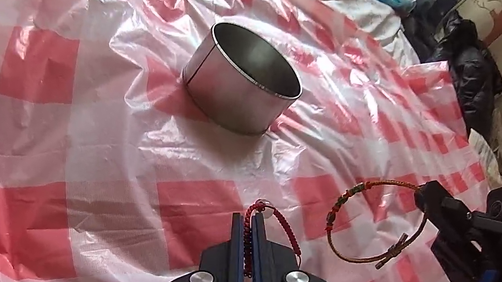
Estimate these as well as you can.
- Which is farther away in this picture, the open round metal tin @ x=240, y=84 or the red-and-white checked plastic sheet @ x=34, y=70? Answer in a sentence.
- In this photo, of the open round metal tin @ x=240, y=84 and the red-and-white checked plastic sheet @ x=34, y=70, the more distant one is the open round metal tin.
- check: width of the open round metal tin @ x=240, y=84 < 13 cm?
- yes
